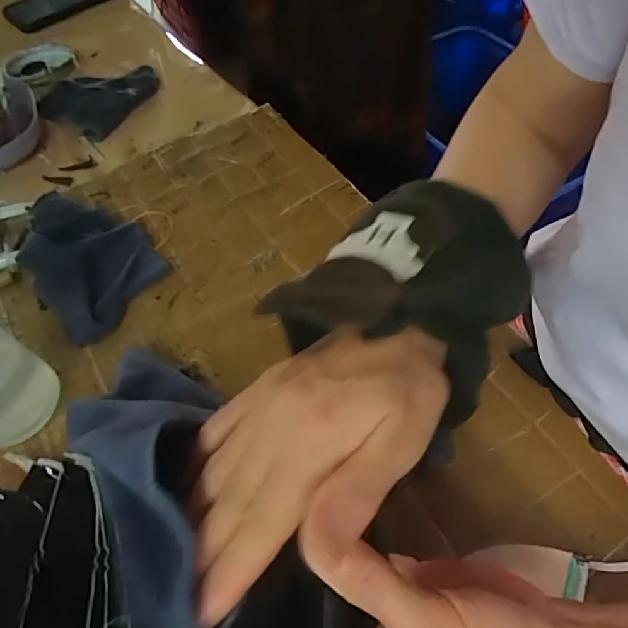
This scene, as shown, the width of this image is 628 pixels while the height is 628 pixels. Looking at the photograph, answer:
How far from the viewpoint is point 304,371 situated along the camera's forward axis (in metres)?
0.217

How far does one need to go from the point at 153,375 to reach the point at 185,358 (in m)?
0.033

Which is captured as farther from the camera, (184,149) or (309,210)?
(184,149)

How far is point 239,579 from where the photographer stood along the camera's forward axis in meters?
0.191

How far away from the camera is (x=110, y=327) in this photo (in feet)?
1.245

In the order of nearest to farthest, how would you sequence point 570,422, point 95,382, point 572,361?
point 572,361 → point 570,422 → point 95,382

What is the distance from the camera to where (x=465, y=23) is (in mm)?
1451

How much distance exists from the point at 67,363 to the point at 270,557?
255mm

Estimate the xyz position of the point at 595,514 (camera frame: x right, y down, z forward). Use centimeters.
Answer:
(17.0, 12.1, 30.2)

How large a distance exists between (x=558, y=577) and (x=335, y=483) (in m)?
0.185

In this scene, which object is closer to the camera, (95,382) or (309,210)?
(95,382)

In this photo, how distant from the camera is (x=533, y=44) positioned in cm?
28.8

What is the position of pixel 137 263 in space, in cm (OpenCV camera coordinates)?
(-14.7, -4.2, 41.6)

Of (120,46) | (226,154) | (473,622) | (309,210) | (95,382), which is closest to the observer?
(473,622)

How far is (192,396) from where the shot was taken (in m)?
0.338

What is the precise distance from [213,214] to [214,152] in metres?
0.085

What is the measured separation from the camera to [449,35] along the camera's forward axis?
1.444 m

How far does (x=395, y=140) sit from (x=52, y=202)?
3.751 ft

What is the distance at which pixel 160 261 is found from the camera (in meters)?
0.419

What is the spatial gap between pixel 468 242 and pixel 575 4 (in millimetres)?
122

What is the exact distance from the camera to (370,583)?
0.636 ft

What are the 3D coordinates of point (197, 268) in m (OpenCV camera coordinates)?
(-0.097, -0.038, 0.419)

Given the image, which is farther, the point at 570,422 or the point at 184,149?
the point at 184,149
